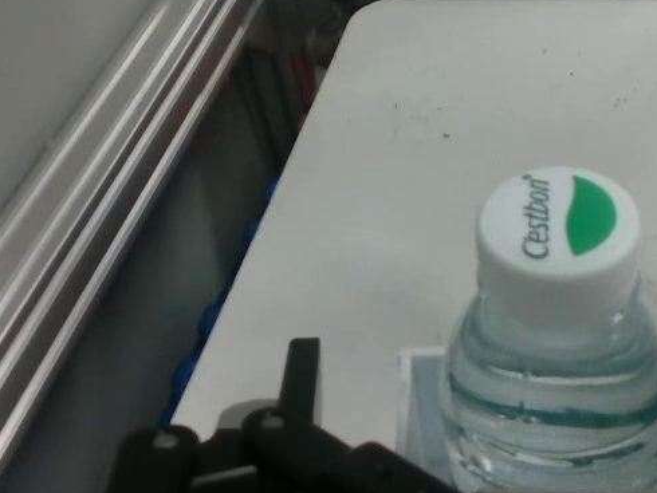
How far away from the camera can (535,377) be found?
0.639 feet

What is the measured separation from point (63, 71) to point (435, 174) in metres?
0.32

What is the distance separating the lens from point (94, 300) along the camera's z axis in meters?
0.55

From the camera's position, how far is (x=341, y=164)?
46.7 cm

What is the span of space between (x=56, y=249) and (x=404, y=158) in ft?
0.76

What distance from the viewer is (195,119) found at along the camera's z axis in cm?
66.0

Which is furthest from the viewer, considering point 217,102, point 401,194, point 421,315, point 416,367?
point 217,102

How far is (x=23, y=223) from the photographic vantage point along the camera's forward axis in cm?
54.8

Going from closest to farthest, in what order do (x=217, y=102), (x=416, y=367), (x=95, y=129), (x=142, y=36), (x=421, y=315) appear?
1. (x=416, y=367)
2. (x=421, y=315)
3. (x=95, y=129)
4. (x=142, y=36)
5. (x=217, y=102)

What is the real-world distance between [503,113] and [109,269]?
0.28 metres

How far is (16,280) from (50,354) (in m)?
0.05

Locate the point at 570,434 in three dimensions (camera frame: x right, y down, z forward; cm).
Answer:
(5.9, 4.6, 19.7)

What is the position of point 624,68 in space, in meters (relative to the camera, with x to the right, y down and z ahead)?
(0.177, -0.106, 0.477)

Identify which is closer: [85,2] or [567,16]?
[567,16]

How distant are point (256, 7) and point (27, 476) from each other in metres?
0.44

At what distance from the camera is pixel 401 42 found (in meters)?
0.54

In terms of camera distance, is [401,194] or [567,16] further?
[567,16]

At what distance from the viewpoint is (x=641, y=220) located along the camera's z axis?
1.312 feet

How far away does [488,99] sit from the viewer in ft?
1.58

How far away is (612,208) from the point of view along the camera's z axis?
0.594 ft

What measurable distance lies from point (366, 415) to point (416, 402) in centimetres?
7.4

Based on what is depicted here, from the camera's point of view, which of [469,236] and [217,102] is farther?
[217,102]

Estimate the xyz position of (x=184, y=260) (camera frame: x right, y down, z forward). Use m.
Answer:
(-0.135, 0.013, 0.771)
